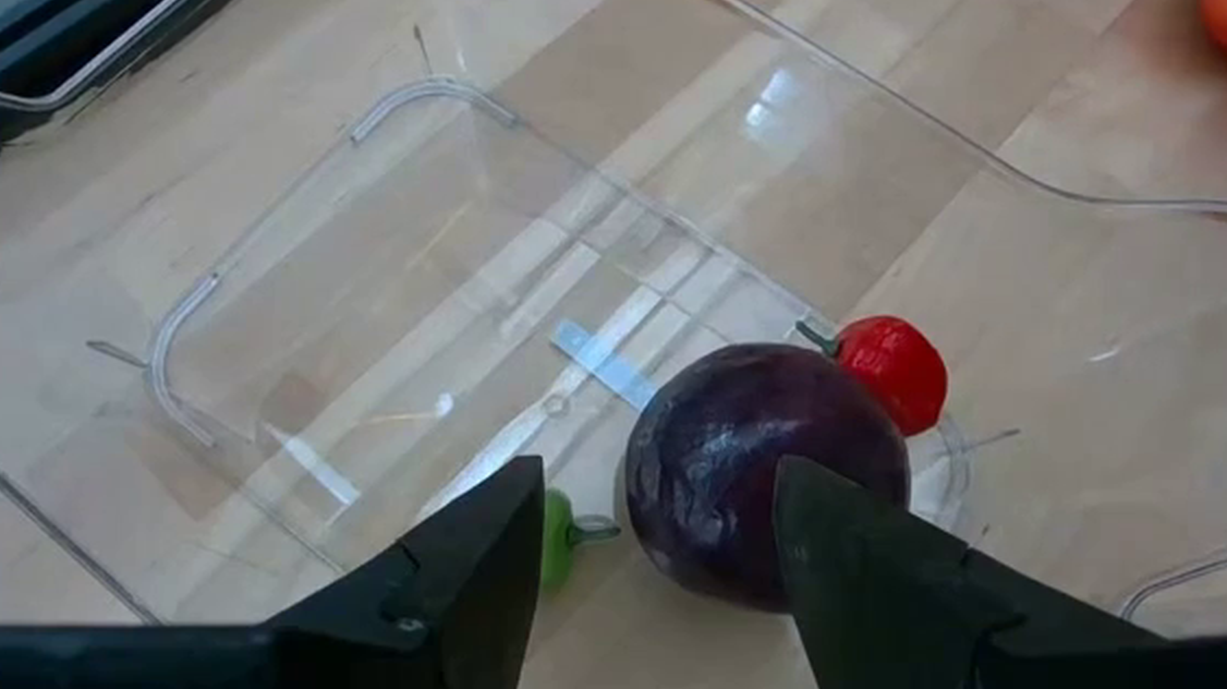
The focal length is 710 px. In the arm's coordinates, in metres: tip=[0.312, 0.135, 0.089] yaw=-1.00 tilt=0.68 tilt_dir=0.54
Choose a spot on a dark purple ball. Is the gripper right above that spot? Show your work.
Dark purple ball: at (737, 489)
Going straight down, the gripper lands at: (640, 527)
Error right in the picture ≈ 0.020 m
Error up in the picture ≈ 0.007 m
Picture right, in the arm's axes = (cos(yaw), sin(yaw)) = (cos(-1.00), sin(-1.00)) = (0.540, -0.841)
Picture up, in the arm's axes = (-sin(yaw), cos(yaw)) = (0.841, 0.540)
Move = error right * picture right + error up * picture up = 0.020 * (0.540, -0.841) + 0.007 * (0.841, 0.540) = (0.017, -0.013) m
Goal = tip + move = (0.312, 0.135) + (0.017, -0.013) = (0.329, 0.122) m
Length of the move = sqrt(0.017^2 + (-0.013)^2) = 0.021 m
Lined up (within 0.02 m)? 0.021 >= 0.02, so no
